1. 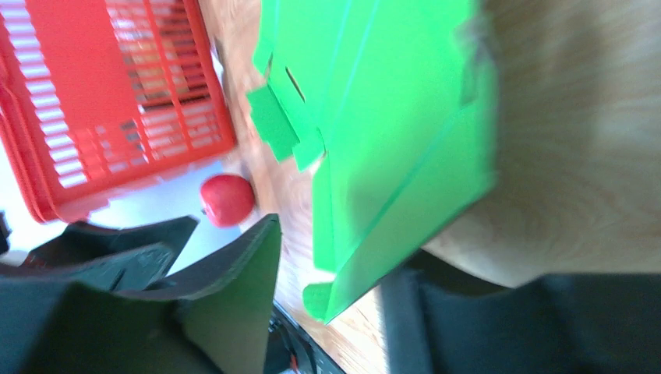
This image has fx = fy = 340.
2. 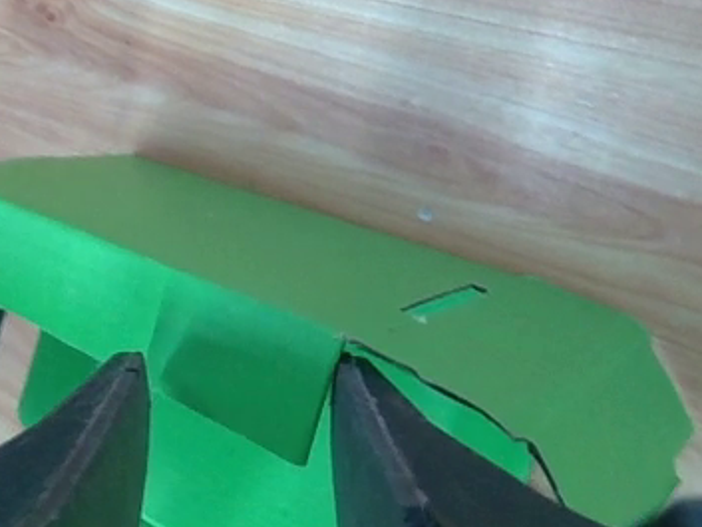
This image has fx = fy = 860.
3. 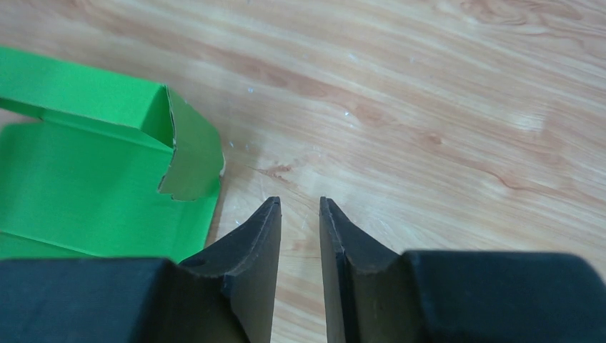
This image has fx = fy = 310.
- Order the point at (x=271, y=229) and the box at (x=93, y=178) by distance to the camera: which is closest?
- the point at (x=271, y=229)
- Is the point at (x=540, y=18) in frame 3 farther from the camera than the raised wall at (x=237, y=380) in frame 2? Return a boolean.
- true
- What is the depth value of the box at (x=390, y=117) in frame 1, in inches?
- 5.1 inches
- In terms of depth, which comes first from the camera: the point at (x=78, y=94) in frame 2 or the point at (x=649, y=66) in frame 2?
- the point at (x=649, y=66) in frame 2
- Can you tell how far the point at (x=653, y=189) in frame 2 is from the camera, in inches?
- 7.3 inches
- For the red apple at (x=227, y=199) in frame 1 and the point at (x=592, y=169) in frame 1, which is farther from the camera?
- the red apple at (x=227, y=199) in frame 1
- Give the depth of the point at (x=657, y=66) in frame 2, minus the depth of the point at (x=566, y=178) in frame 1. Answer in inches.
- 3.5 inches
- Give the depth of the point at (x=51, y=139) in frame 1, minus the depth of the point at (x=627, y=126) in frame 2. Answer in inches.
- 7.2 inches
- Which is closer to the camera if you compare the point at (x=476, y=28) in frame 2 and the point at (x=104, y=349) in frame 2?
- the point at (x=104, y=349) in frame 2
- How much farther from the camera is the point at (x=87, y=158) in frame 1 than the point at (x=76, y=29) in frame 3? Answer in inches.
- 6.6 inches
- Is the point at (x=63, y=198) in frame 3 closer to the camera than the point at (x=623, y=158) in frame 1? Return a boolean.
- false
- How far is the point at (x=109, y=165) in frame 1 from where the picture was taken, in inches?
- 15.6 inches
